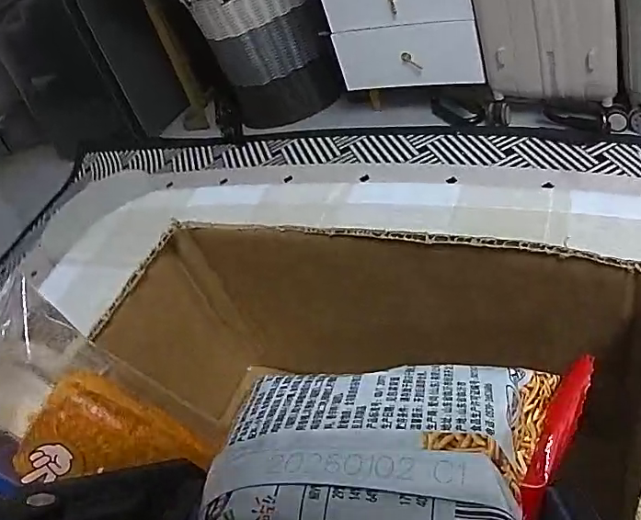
**Question:** Locate a puffy white printed snack bag and estimate the distance from the camera (meters).
**Answer:** (383,504), 0.085 m

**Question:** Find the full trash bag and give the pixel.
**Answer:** I can't spot any full trash bag.

**Question:** Find the woven basket. Give the pixel, then the depth in meters.
**Answer:** (263,36), 1.372 m

